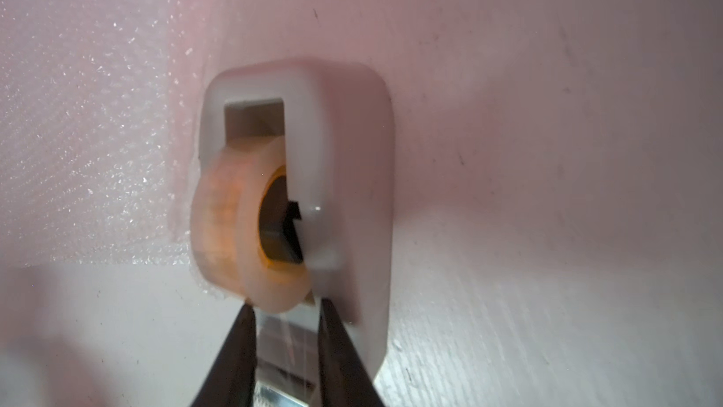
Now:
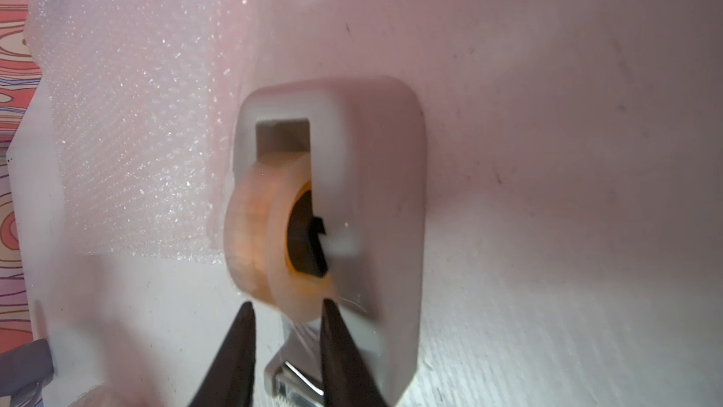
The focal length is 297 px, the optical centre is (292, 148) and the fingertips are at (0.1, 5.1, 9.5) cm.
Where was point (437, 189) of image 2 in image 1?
[405, 173]
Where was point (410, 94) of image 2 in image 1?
[378, 80]
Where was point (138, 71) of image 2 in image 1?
[84, 58]
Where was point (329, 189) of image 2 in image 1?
[305, 172]
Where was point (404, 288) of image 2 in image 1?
[376, 272]
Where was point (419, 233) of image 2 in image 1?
[389, 218]
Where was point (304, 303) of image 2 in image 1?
[277, 294]
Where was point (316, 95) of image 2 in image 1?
[289, 74]
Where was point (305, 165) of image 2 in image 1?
[278, 148]
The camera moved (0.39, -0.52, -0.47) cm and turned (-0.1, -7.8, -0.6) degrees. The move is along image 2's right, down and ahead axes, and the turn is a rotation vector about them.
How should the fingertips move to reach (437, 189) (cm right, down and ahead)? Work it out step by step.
Same point in image 1: (405, 173)
Lens distortion: small
Corrected for the turn = (405, 173) rotated by (0.1, 7.8, 0.6) degrees = (454, 176)
Shift in x = 454 - 437 = 17 px
Pixels from centre = 454 - 292 = 162 px
Depth = (focal length * move right - pixels from centre * move ahead) / shift = (297 * 0.39 - 162 * (-0.47)) / 17 = (115.83 - (-76.14)) / 17 = 191.97 / 17 = 11.3 cm
Right of the camera = (x - centre x) * depth / focal length = (437 - 292) * 11.3 / 297 = 5.5 cm
Down from the camera = (y - centre y) * depth / focal length = (189 - 148) * 11.3 / 297 = 1.6 cm
From the fingertips = (right, down, depth) - fingertips = (5.5, 1.6, 11.3) - (0.1, 5.1, 9.5) = (5.4, -3.5, 1.8) cm
Between the fingers? no
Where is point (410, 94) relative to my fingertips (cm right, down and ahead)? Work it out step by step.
Same point in image 1: (378, 80)
Lens distortion: small, but non-square pixels can throw off triangulation
Depth by eye: about 11.3 cm
Right of the camera: about 4.5 cm
Down from the camera: about -1.9 cm
From the fingertips = (right, down, depth) - fingertips = (4.5, -1.9, 11.3) - (0.1, 5.1, 9.5) = (4.4, -7.0, 1.8) cm
Between the fingers? no
